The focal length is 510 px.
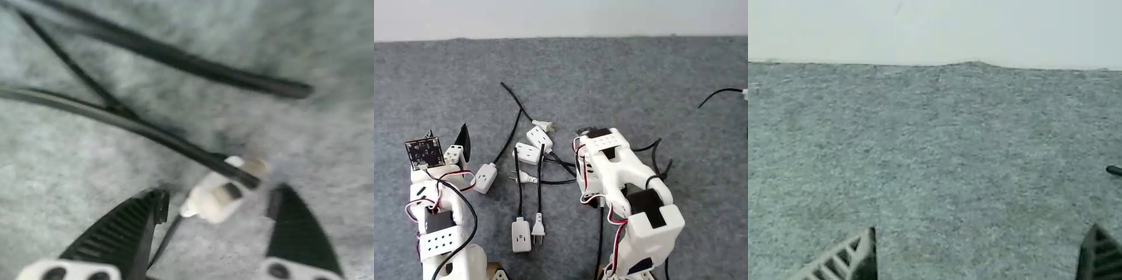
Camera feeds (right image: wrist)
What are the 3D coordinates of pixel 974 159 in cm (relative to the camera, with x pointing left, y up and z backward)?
(-2.6, -1.3, -33.7)

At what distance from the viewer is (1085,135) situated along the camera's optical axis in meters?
0.345

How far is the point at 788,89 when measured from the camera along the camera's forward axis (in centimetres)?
43.5

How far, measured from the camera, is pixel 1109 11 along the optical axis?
382 mm

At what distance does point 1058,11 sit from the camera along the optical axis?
1.281ft

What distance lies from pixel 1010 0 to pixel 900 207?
0.189 metres

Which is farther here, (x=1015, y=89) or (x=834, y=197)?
(x=1015, y=89)

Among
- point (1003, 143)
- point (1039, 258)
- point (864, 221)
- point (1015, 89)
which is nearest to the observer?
point (1039, 258)

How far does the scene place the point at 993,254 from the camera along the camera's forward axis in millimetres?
271

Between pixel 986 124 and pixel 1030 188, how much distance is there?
0.239ft

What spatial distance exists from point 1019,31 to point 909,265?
22.1 centimetres

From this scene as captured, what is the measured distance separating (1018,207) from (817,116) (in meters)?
0.184

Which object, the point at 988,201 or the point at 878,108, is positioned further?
the point at 878,108

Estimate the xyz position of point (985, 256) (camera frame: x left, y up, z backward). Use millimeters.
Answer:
(-27, -63, -271)

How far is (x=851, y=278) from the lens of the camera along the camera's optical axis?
0.341 feet

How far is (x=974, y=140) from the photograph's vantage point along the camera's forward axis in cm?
35.3

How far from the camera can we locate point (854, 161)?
34.9cm

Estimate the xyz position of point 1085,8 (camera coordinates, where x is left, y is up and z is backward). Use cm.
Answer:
(-11.3, 9.9, -38.5)

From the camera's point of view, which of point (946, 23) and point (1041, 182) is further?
point (946, 23)

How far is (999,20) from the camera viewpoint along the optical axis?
0.405 meters

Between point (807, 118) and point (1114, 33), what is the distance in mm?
246

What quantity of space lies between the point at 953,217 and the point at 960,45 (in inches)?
7.09

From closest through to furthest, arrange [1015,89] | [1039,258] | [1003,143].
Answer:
[1039,258] < [1003,143] < [1015,89]
